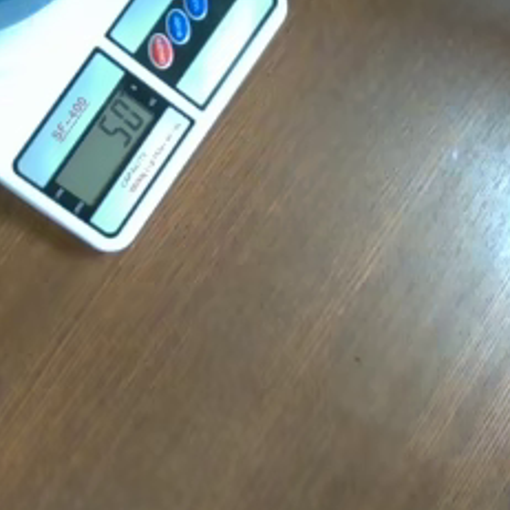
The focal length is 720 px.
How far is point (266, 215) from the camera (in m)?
0.351
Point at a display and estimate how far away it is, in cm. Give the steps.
Position in the image: (113, 135)
Endpoints: (73, 193), (137, 102)
Size in pixels = √((137 − 73)² + (193 − 102)²) = 111 px
True size ≈ 5.0 cm
Depth = focal length × true size / size in pixels = 720 × 5.0 / 111 = 32.4 cm
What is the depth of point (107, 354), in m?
0.337
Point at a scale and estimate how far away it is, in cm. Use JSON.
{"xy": [73, 100], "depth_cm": 31.8}
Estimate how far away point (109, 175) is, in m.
0.323
